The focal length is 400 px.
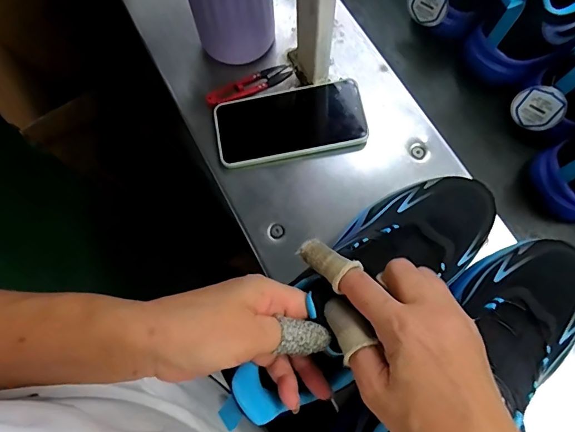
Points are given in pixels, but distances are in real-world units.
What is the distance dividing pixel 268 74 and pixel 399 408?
0.380 meters

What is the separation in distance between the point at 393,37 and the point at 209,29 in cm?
23.5

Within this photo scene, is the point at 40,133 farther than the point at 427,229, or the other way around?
the point at 40,133

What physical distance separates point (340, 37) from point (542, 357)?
15.25 inches

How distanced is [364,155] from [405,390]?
0.914 feet

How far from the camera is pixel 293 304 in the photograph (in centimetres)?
26.5

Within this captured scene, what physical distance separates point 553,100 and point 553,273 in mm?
180

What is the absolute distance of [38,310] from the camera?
0.224 m

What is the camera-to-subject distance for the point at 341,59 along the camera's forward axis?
0.472m

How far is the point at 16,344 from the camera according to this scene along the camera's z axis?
0.219m

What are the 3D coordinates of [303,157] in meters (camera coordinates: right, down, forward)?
(0.018, -0.063, 0.438)

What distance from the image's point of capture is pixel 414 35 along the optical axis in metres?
0.516

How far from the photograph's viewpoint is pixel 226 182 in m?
0.431

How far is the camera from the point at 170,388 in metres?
0.316

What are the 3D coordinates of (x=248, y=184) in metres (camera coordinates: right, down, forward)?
(-0.042, -0.034, 0.436)

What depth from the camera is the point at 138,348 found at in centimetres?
21.8

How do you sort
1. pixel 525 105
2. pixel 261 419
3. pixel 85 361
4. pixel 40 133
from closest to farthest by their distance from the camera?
pixel 85 361, pixel 261 419, pixel 525 105, pixel 40 133

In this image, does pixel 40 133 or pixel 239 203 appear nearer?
pixel 239 203

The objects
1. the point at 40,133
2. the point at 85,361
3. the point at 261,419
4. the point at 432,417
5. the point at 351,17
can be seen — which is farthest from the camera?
the point at 40,133

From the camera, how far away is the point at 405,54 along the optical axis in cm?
50.4

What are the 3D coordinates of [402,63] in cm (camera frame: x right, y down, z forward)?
(14.3, -18.9, 49.8)

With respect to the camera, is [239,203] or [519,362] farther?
[239,203]

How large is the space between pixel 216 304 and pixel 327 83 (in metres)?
0.313
